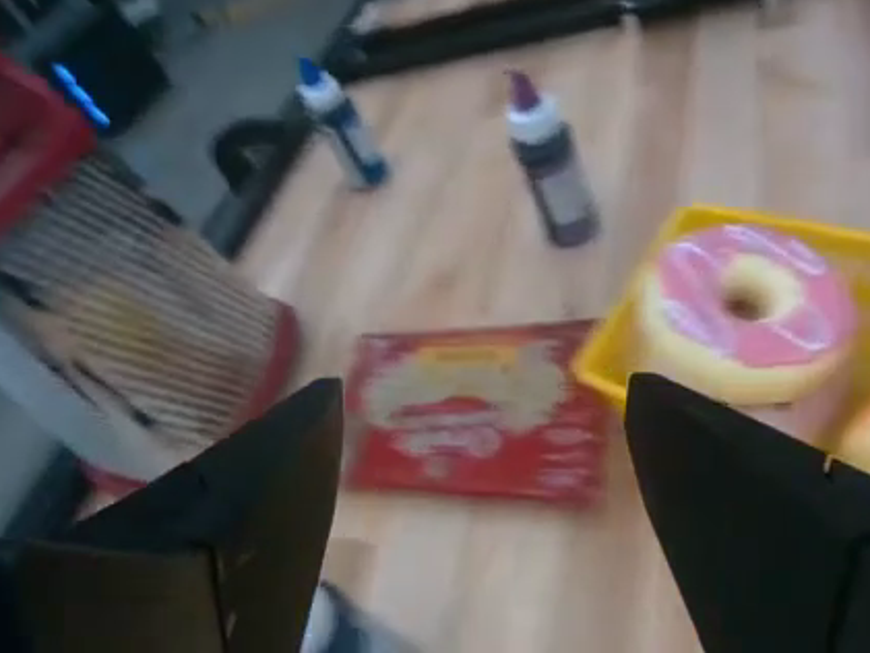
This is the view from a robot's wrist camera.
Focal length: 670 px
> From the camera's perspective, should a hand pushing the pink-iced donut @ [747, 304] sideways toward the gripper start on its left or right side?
right
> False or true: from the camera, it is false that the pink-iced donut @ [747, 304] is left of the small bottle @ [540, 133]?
true
